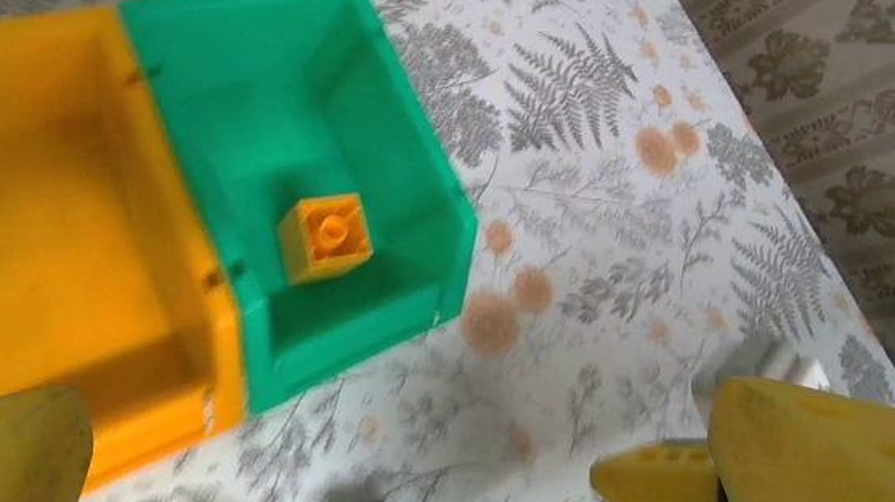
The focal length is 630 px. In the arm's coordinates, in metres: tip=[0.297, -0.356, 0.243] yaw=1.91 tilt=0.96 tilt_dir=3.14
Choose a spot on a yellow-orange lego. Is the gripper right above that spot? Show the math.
Yellow-orange lego: at (326, 241)
Where the gripper would land: (194, 447)
Offset right in the image ≈ 0.049 m
Offset up in the image ≈ 0.092 m
Image right, in the arm's axes = (cos(yaw), sin(yaw)) = (cos(1.91), sin(1.91)) = (-0.333, 0.943)
Image up, in the arm's axes = (-sin(yaw), cos(yaw)) = (-0.943, -0.333)
Move = offset right * image right + offset up * image up = 0.049 * (-0.333, 0.943) + 0.092 * (-0.943, -0.333) = (-0.103, 0.016) m
New position = tip + move = (0.297, -0.356) + (-0.103, 0.016) = (0.194, -0.340) m
Distance to move = sqrt((-0.103)^2 + 0.016^2) = 0.104 m
Lined up (within 0.02 m)? 0.104 >= 0.02, so no
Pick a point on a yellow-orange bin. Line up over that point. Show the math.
Yellow-orange bin: at (40, 252)
Where the gripper would land: (194, 447)
Offset right in the image ≈ -0.074 m
Offset up in the image ≈ 0.082 m
Image right, in the arm's axes = (cos(yaw), sin(yaw)) = (cos(1.91), sin(1.91)) = (-0.333, 0.943)
Image up, in the arm's axes = (-sin(yaw), cos(yaw)) = (-0.943, -0.333)
Move = offset right * image right + offset up * image up = -0.074 * (-0.333, 0.943) + 0.082 * (-0.943, -0.333) = (-0.053, -0.097) m
New position = tip + move = (0.297, -0.356) + (-0.053, -0.097) = (0.244, -0.453) m
Distance to move = sqrt((-0.053)^2 + (-0.097)^2) = 0.111 m
Lined up before moving (within 0.02 m)? 0.111 >= 0.02, so no
